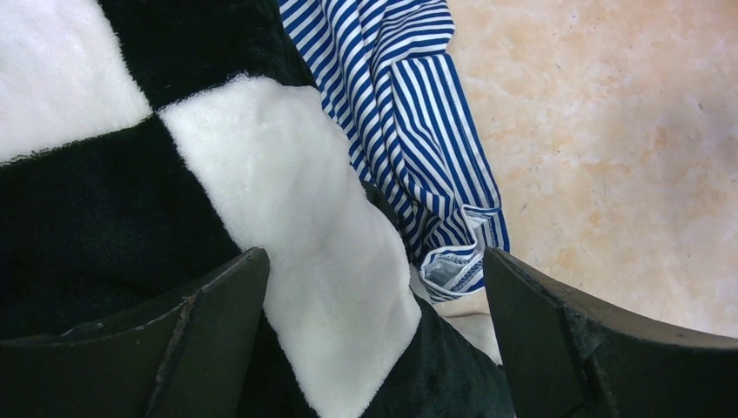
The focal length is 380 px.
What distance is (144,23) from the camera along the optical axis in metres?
0.150

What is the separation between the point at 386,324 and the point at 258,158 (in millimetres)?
93

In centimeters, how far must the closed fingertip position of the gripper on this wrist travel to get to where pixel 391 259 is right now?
4.8

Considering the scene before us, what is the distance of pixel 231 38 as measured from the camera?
0.170 m

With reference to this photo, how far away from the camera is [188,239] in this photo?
0.452 feet

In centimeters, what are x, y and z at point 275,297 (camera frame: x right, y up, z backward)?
(-3.7, -3.3, -14.1)

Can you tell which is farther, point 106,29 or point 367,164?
point 367,164

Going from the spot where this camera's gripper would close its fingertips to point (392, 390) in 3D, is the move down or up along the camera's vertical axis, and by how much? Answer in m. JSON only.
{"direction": "down", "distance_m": 0.062}

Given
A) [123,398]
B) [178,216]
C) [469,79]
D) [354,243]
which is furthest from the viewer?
[469,79]

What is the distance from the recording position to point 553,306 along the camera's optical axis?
9.1 centimetres

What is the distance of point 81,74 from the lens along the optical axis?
0.446 feet

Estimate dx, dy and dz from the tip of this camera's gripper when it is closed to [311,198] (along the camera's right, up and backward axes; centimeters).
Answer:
(-2.7, 2.4, -0.9)

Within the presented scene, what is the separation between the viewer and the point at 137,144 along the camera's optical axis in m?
0.138

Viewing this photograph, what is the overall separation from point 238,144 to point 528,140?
0.287 m

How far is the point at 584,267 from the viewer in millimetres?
348

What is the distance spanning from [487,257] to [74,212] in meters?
0.148

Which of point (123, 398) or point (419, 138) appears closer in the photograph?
point (123, 398)

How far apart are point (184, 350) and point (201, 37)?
135mm

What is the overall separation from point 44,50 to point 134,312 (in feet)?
0.368

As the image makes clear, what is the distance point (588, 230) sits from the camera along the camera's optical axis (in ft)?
1.155

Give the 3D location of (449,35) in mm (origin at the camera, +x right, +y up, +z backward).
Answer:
(65, 152, -326)

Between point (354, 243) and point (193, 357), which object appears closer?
point (193, 357)

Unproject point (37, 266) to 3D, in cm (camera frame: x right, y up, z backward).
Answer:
(-10.9, -1.9, -12.0)

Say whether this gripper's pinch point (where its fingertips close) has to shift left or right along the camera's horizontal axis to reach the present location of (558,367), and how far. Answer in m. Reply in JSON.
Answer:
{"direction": "right", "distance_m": 0.044}

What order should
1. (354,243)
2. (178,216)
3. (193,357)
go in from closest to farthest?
(193,357), (178,216), (354,243)

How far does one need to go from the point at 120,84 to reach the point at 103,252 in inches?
2.50

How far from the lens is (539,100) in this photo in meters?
0.357
